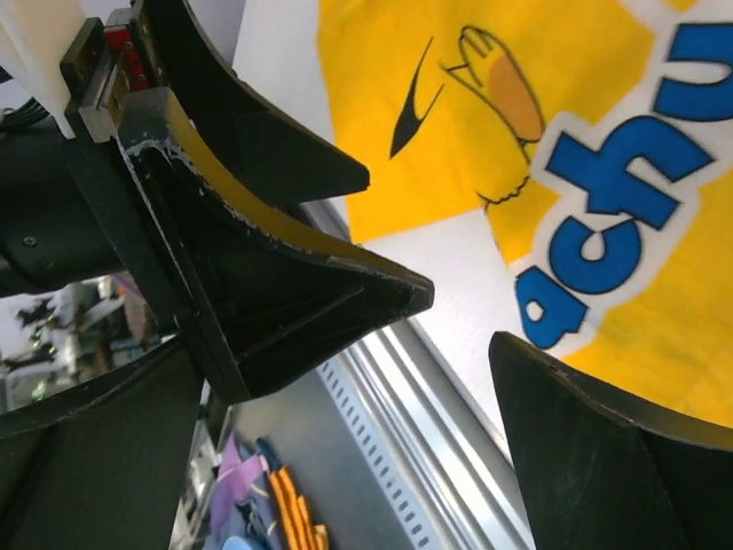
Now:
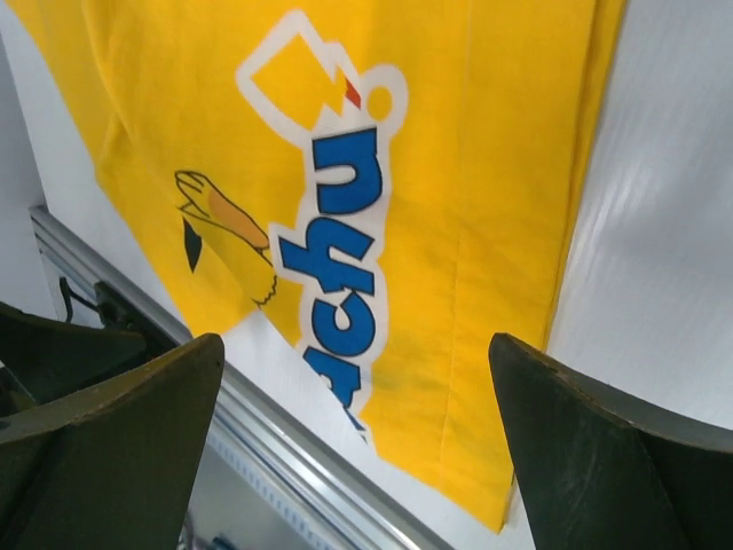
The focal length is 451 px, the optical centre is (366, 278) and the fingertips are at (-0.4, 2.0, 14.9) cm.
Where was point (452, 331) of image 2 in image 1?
out of view
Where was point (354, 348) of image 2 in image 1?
[593, 285]
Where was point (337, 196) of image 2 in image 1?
[686, 97]
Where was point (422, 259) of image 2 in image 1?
out of view
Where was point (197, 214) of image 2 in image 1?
[467, 80]
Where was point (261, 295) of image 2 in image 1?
[497, 193]
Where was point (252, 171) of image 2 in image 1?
[572, 46]
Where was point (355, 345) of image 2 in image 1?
[596, 282]
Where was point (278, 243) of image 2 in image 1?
[557, 139]
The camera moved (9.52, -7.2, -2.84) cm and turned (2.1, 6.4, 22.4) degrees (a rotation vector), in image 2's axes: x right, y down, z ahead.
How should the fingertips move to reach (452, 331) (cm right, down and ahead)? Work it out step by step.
In image 1: out of view, so can't triangulate
Depth by eye ≈ 23.5 cm
Right of the camera = (x - centre x) * depth / focal length = (452 - 366) * 23.5 / 451 = 4.5 cm
Down from the camera = (y - centre y) * depth / focal length = (331 - 278) * 23.5 / 451 = 2.8 cm
Offset = (right, down, depth) - fingertips = (4.5, 2.8, 23.5) - (-0.4, 2.0, 14.9) = (4.9, 0.8, 8.6) cm
Is that point where the fingertips would close? no
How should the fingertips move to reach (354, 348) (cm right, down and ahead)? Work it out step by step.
In image 1: (593, 285)
Lens distortion: small
Without the rotation = (593, 285) rotated by (-2.1, -6.4, -22.4) degrees = (523, 227)
Parallax in x = 523 - 354 = 169 px
Pixels from centre = 523 - 366 = 157 px
Depth = (focal length * move right - pixels from centre * move ahead) / parallax = (451 * 9.52 - 157 * (-2.84)) / 169 = (4293.52 - (-445.88)) / 169 = 4739.4 / 169 = 28.0 cm
Right of the camera = (x - centre x) * depth / focal length = (354 - 366) * 28.0 / 451 = -0.7 cm
Down from the camera = (y - centre y) * depth / focal length = (348 - 278) * 28.0 / 451 = 4.3 cm
Offset = (right, down, depth) - fingertips = (-0.7, 4.3, 28.0) - (-0.4, 2.0, 14.9) = (-0.3, 2.3, 13.1) cm
Is that point where the fingertips would close? no
